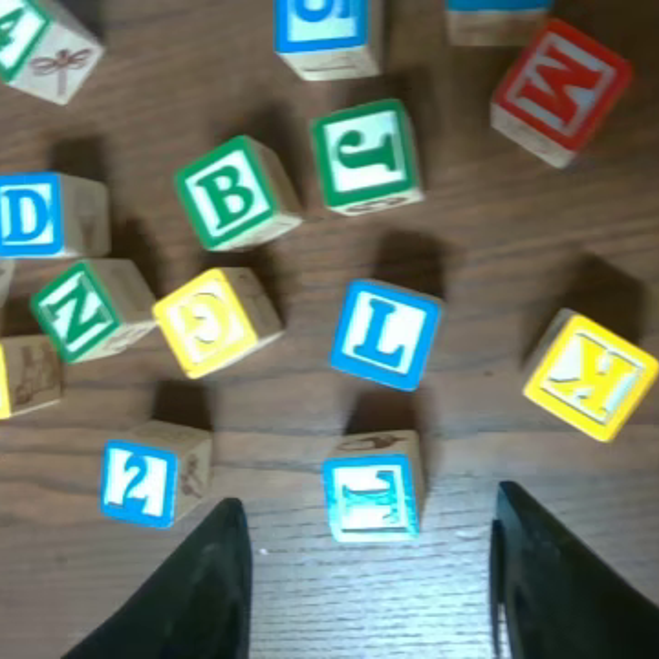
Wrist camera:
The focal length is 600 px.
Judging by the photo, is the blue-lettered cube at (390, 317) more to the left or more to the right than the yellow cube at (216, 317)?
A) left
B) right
B
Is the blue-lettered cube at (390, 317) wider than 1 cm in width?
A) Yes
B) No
A
